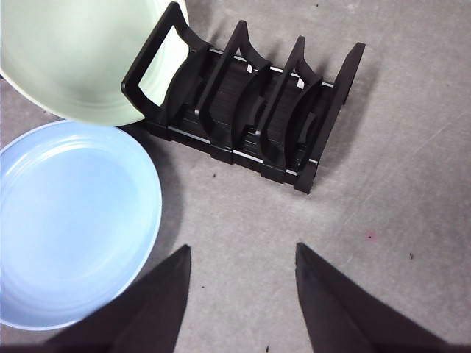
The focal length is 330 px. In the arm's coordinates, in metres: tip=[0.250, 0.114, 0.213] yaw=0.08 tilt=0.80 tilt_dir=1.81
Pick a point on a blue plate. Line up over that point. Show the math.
Blue plate: pixel (81, 195)
Spot straight below the gripper: (273, 294)
Gap right in the image ~ -0.191 m
Gap up in the image ~ 0.094 m
Image right, in the arm's axes = (cos(yaw), sin(yaw)) = (cos(0.08), sin(0.08)) = (0.997, 0.080)
Image up, in the arm's axes = (-sin(yaw), cos(yaw)) = (-0.080, 0.997)
Move = gap right * image right + gap up * image up = -0.191 * (0.997, 0.080) + 0.094 * (-0.080, 0.997) = (-0.198, 0.078) m
Target = tip + move = (0.250, 0.114) + (-0.198, 0.078) = (0.052, 0.192) m
Length of the move = sqrt((-0.198)**2 + 0.078**2) = 0.213 m
Lined up to begin with (within 0.02 m)? 0.213 >= 0.02, so no
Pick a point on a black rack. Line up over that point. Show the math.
Black rack: pixel (263, 118)
Spot straight below the gripper: (273, 294)
Gap right in the image ~ 0.001 m
Gap up in the image ~ 0.126 m
Image right, in the arm's axes = (cos(yaw), sin(yaw)) = (cos(0.08), sin(0.08)) = (0.997, 0.080)
Image up, in the arm's axes = (-sin(yaw), cos(yaw)) = (-0.080, 0.997)
Move = gap right * image right + gap up * image up = 0.001 * (0.997, 0.080) + 0.126 * (-0.080, 0.997) = (-0.009, 0.126) m
Target = tip + move = (0.250, 0.114) + (-0.009, 0.126) = (0.241, 0.240) m
Length of the move = sqrt((-0.009)**2 + 0.126**2) = 0.126 m
Lined up to begin with (within 0.02 m)? 0.126 >= 0.02, so no
